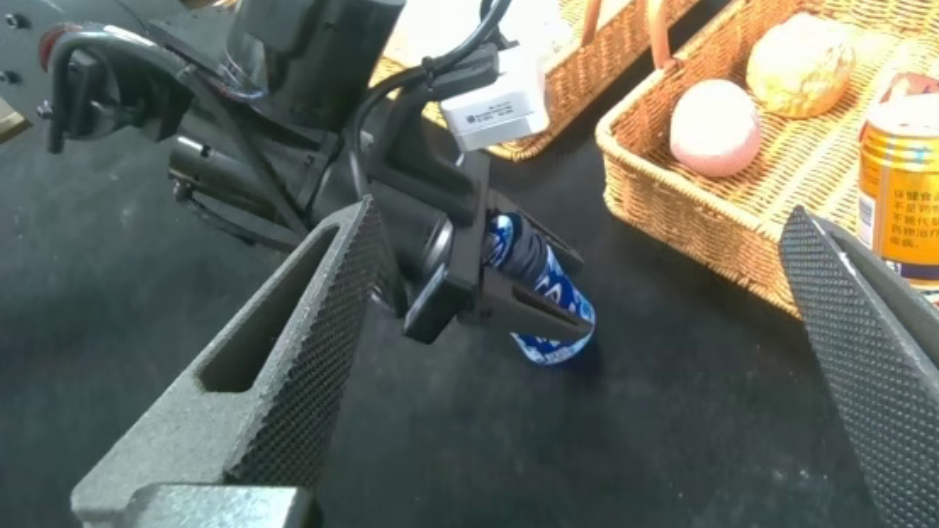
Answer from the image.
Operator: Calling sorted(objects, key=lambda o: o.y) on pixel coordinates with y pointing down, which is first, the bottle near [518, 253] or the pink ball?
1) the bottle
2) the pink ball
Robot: 2)
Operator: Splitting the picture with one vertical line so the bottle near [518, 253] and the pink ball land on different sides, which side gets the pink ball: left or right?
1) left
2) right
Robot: 2)
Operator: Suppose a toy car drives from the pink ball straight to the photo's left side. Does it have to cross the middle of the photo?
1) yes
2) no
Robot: 1)
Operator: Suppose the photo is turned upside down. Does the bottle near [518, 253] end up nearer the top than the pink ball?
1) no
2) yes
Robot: 2)
